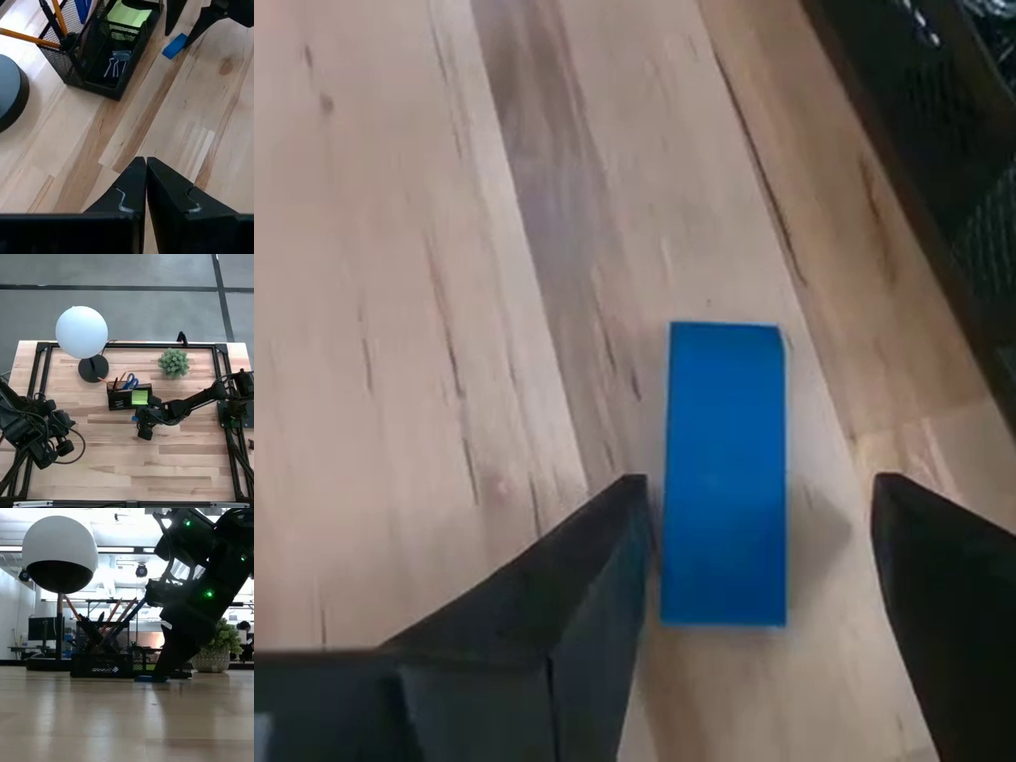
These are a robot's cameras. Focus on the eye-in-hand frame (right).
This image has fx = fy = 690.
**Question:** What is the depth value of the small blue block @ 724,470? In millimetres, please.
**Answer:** Close to 106 mm.

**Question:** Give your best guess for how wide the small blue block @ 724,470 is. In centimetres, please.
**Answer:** I'd say 1.8 cm.

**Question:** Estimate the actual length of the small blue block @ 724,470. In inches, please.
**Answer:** Probably 1.8 in.

